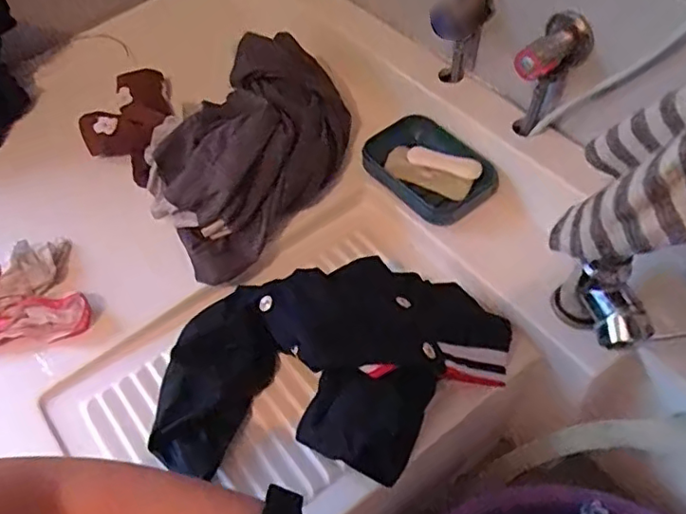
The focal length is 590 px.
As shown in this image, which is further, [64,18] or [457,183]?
[64,18]

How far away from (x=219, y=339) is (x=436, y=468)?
238 millimetres

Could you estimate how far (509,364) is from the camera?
1.869ft

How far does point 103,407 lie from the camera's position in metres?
0.524

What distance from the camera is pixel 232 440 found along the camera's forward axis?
0.497m

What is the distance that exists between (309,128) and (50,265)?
29.3 cm

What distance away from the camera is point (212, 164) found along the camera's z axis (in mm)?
571

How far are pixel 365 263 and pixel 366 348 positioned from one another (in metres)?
0.081

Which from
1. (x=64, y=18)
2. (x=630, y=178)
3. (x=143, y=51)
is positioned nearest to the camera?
(x=630, y=178)

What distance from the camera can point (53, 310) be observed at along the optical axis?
545 mm

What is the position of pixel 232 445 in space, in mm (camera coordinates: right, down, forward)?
(-94, 161, 497)

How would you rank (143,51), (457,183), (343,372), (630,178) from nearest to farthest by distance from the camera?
(630,178), (343,372), (457,183), (143,51)

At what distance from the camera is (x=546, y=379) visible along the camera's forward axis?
56.1 cm

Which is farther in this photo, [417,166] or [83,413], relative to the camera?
[417,166]

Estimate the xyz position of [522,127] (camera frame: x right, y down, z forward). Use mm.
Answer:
(178, -129, 615)

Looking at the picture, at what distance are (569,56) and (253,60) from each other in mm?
319

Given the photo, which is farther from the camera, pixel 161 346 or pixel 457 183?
pixel 457 183

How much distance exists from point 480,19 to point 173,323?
433 mm

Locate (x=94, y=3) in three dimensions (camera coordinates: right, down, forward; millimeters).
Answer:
(-319, -326, 740)

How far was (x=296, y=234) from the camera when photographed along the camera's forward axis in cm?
62.0

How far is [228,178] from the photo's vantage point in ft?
1.880

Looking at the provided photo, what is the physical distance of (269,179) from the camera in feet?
1.924
